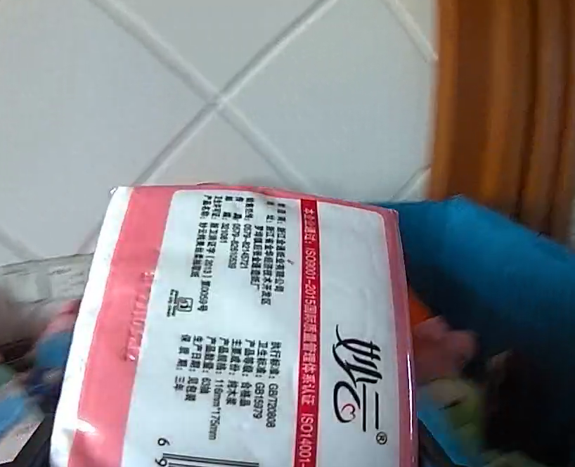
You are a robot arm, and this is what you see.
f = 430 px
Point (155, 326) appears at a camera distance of 9.4 cm.
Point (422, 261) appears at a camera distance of 70.4 cm.
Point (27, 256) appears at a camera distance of 67.4 cm.
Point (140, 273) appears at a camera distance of 10.1 cm.
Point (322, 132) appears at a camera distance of 79.1 cm.
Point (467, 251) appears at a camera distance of 68.9 cm.
